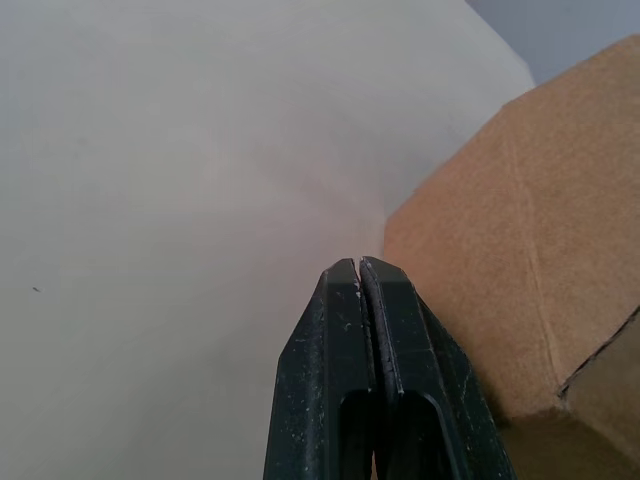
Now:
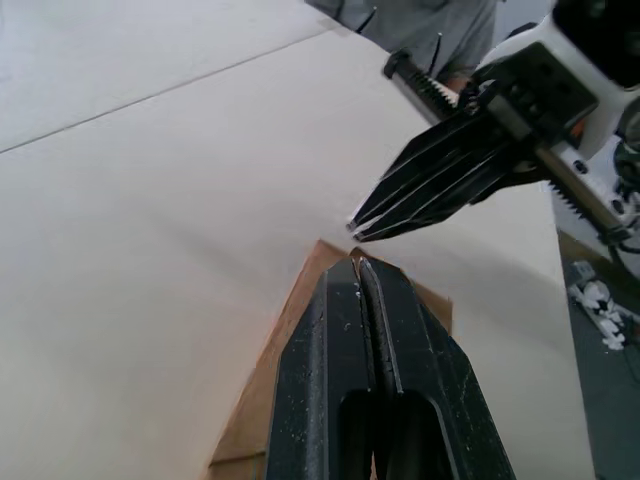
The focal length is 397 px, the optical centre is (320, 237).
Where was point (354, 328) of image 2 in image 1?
on the gripper
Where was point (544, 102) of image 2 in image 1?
out of view
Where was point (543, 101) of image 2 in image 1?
out of view
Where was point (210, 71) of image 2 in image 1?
out of view
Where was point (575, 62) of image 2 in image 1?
out of view
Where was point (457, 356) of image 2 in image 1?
on the gripper
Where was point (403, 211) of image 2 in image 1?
moved
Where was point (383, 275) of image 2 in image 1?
on the gripper
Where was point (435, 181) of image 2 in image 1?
moved
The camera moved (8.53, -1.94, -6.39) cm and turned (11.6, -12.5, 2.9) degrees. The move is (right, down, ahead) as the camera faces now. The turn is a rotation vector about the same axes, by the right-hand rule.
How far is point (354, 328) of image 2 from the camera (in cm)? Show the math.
Match in image 1: it moves with the camera, so can't triangulate
Estimated depth: about 6.6 cm
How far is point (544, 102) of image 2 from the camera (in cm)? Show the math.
Match in image 1: out of view, so can't triangulate
Estimated depth: about 14.4 cm
